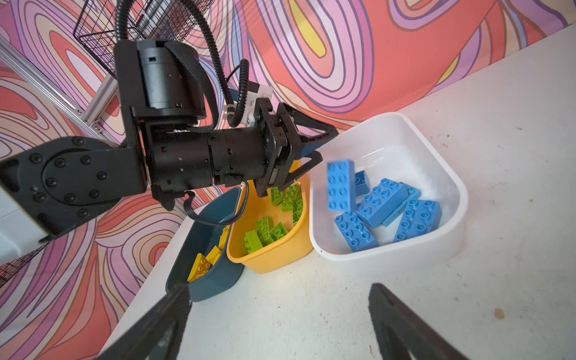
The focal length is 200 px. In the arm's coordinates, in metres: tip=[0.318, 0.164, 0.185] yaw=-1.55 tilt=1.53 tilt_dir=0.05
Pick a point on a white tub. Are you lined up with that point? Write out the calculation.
White tub: at (389, 259)
Where the gripper would land if it went straight down: below the image
Error right in the image ≈ 0.051 m
Error up in the image ≈ 0.080 m
Image right, in the arm's axes = (cos(yaw), sin(yaw)) = (cos(-1.55), sin(-1.55)) = (0.021, -1.000)
Image up, in the arm's axes = (-sin(yaw), cos(yaw)) = (1.000, 0.021)
Move = error right × image right + error up × image up = 0.051 × (0.021, -1.000) + 0.080 × (1.000, 0.021) = (0.081, -0.049) m
Target = tip + move = (0.318, 0.164) + (0.081, -0.049) = (0.399, 0.115) m
Length of the move = √(0.081² + (-0.049)²) = 0.095 m
Lined up (within 0.02 m)? 0.095 ≥ 0.02, so no
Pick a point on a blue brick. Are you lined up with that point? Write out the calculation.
Blue brick: at (342, 185)
Where the gripper would land if it went straight down: below the image
Error right in the image ≈ 0.044 m
Error up in the image ≈ 0.192 m
Image right, in the arm's axes = (cos(yaw), sin(yaw)) = (cos(-1.55), sin(-1.55)) = (0.021, -1.000)
Image up, in the arm's axes = (-sin(yaw), cos(yaw)) = (1.000, 0.021)
Move = error right × image right + error up × image up = 0.044 × (0.021, -1.000) + 0.192 × (1.000, 0.021) = (0.193, -0.040) m
Target = tip + move = (0.318, 0.164) + (0.193, -0.040) = (0.511, 0.124) m
Length of the move = √(0.193² + (-0.040)²) = 0.197 m
Lined up (within 0.02 m)? 0.197 ≥ 0.02, so no
